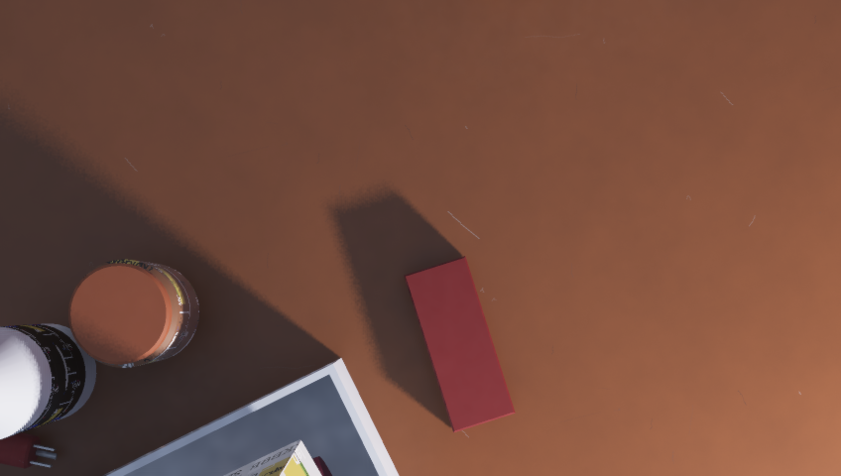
> Is the block at pixel [459, 344] less than 2 metres away from where the picture was taken? (Y/N)
Y
> Depth to the jar at pixel [133, 312], please.
1.10 metres
> Distance of pixel [163, 462] from the lens?
1.23 metres
> How far is it from the jar at pixel [133, 312] over to the charger at pixel [24, 450]?
0.17 metres
> Camera distance of pixel [264, 434]?
1.23 metres
